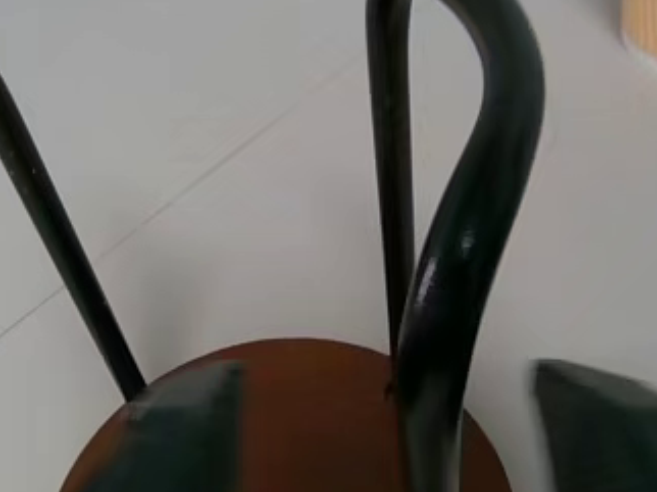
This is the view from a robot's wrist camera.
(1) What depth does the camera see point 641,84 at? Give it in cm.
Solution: Roughly 27.9 cm.
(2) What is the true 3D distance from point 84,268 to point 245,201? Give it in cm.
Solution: Roughly 9.6 cm.
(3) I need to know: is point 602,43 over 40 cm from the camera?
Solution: No.
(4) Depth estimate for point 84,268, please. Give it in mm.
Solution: Roughly 167 mm.
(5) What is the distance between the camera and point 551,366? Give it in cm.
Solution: Roughly 9.9 cm.
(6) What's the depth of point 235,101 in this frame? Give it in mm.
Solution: Roughly 296 mm.
